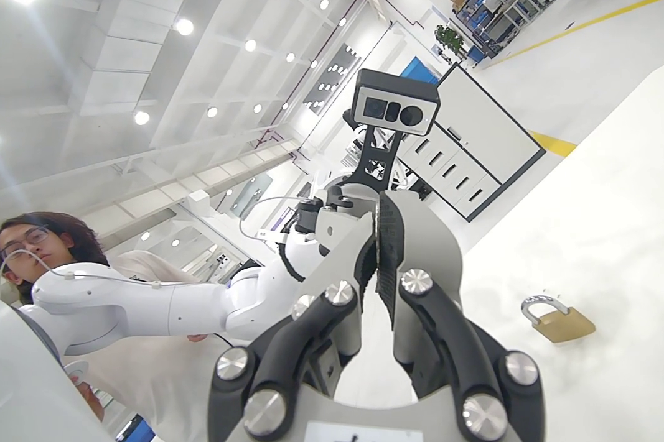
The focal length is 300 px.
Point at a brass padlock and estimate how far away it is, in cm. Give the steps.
Position in the image: (561, 326)
Edge pixels: (526, 298), (579, 337)
Size in the image = √((579 − 526)² + (337 − 298)²) = 66 px
Real size ≈ 5.7 cm
Depth = focal length × real size ÷ size in the image = 300 × 5.7 ÷ 66 = 25.9 cm
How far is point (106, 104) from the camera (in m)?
2.937
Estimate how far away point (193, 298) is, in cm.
50.0
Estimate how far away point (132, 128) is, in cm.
352.5
